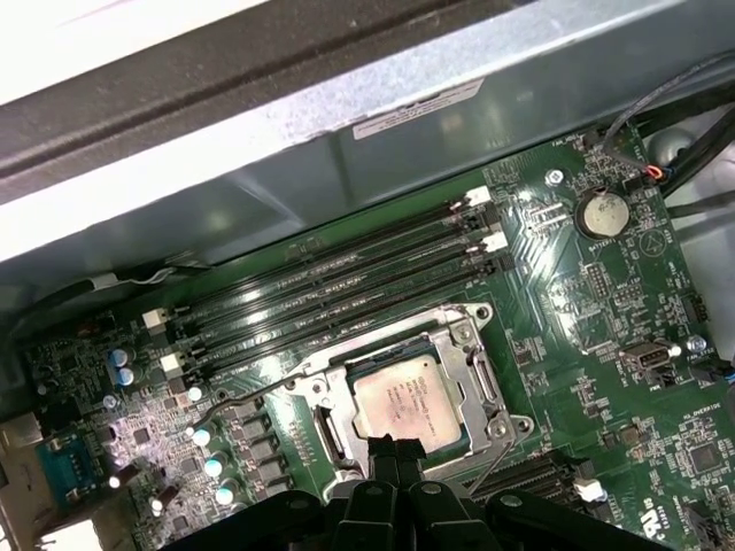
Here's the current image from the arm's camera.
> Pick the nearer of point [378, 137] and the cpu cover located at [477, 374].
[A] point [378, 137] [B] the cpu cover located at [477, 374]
[A] point [378, 137]
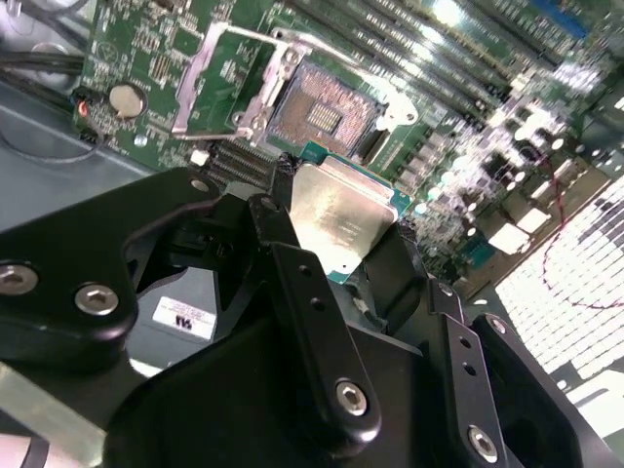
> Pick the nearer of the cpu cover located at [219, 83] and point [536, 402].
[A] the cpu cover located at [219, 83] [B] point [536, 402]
[B] point [536, 402]
